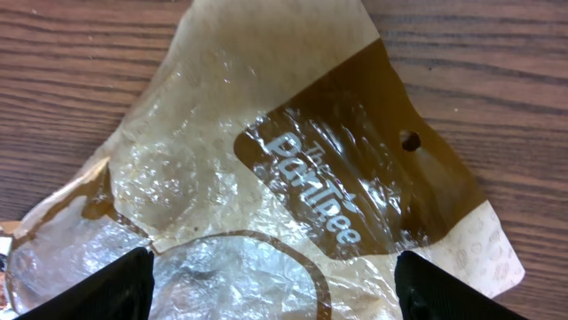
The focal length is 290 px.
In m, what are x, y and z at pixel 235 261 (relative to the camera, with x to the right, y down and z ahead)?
(-0.020, 0.045, 0.124)

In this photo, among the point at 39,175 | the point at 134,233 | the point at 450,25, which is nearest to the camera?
the point at 450,25

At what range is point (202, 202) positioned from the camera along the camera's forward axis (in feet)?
0.384

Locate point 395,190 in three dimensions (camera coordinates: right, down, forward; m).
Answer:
(0.042, 0.012, 0.107)

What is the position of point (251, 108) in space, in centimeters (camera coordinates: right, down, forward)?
(-1.1, -1.8, 10.5)

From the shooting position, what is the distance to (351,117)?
4.03 inches

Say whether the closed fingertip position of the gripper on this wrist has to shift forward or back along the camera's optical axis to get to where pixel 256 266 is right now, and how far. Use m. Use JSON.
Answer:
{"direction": "forward", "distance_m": 0.030}

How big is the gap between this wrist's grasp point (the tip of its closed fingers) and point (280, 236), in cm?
2.5

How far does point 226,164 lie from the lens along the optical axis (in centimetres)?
11.2

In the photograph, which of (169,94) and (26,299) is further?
(26,299)

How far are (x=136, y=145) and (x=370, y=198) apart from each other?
92 millimetres

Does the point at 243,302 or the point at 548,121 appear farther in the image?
the point at 243,302

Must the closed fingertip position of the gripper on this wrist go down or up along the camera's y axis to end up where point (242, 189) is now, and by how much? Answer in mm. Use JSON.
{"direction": "up", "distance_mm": 23}

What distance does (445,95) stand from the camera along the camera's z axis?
0.326 ft

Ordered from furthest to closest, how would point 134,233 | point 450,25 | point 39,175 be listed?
point 39,175 > point 134,233 > point 450,25

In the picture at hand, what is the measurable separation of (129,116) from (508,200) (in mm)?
149

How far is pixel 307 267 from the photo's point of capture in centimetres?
12.3

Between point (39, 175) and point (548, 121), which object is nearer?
point (548, 121)

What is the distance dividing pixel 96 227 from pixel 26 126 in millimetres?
63

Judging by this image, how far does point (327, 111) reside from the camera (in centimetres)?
10.3

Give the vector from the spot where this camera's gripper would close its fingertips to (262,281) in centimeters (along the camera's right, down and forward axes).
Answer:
(-0.8, 1.9, 3.2)

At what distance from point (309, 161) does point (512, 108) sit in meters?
0.072

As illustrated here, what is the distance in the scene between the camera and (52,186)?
144mm

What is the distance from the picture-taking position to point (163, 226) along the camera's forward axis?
118 mm

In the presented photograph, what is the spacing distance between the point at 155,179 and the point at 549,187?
0.488 feet

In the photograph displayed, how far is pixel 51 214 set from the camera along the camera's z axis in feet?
0.397

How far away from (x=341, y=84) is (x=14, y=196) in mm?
176
